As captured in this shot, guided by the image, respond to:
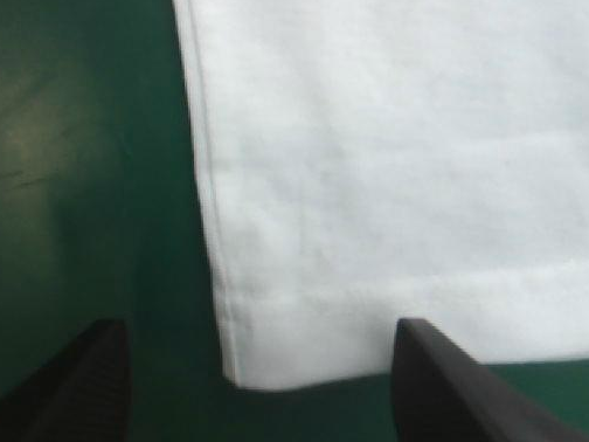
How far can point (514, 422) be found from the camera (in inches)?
3.22

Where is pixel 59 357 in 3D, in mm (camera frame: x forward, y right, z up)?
(96, -40, -23)

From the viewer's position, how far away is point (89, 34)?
0.112 m

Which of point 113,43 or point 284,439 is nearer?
point 113,43

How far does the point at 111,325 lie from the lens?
0.358 feet

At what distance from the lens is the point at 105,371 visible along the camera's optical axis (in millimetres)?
101

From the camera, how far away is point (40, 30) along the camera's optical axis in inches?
4.37

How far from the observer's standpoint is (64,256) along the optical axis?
0.127m

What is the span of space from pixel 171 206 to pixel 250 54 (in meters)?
0.037

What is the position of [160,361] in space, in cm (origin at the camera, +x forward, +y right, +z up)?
(13.7, -3.2, -3.4)

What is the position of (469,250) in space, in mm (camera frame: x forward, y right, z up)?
(134, 39, -7)

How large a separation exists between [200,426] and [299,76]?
8.8 cm

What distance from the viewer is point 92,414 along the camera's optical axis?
9.6 cm

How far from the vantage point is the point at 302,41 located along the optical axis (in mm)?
116

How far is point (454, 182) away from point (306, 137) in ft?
0.110

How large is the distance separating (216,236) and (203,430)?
0.052 metres

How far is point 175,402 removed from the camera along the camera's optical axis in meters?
0.141

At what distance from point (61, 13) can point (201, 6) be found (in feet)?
0.090

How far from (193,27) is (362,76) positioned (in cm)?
3.6
